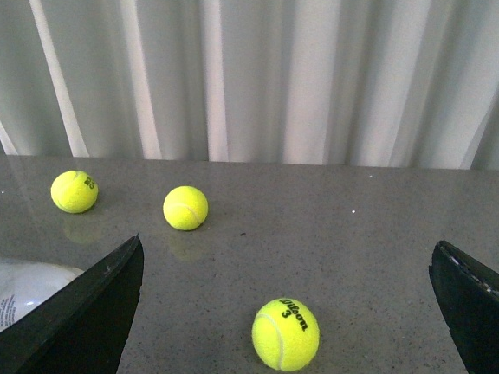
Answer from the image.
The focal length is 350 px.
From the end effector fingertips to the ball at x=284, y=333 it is 0.26 metres.
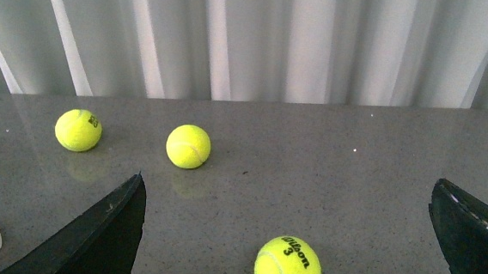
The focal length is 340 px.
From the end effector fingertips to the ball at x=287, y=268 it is 0.26 metres.
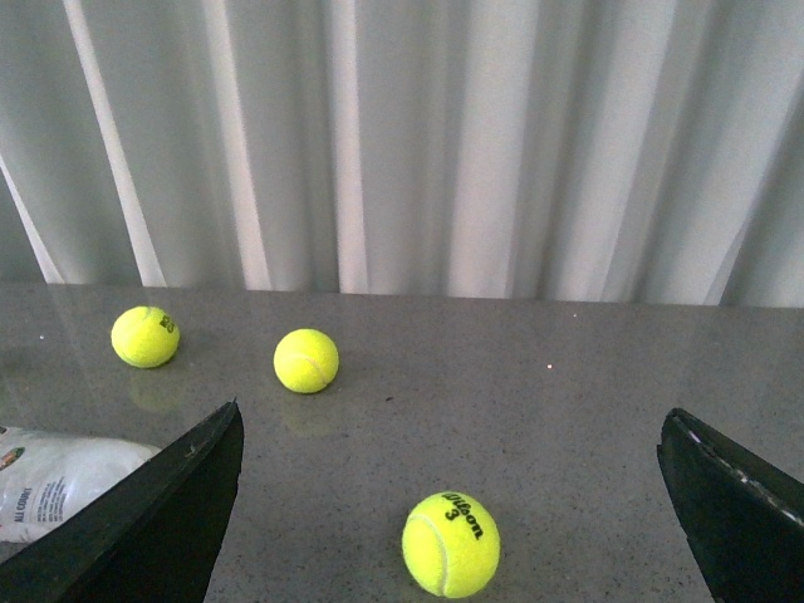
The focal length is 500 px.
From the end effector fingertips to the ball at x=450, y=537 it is 0.26 metres.
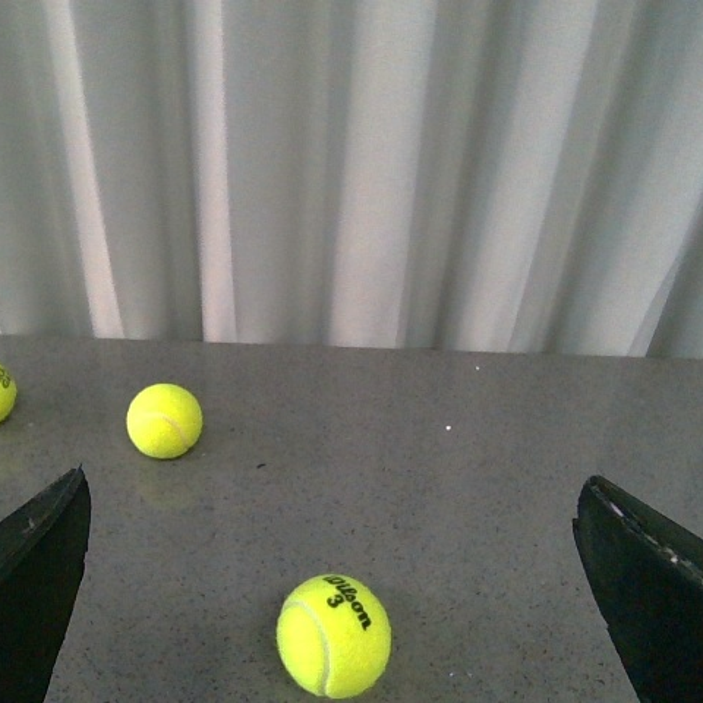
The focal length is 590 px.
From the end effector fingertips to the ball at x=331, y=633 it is 0.26 metres.
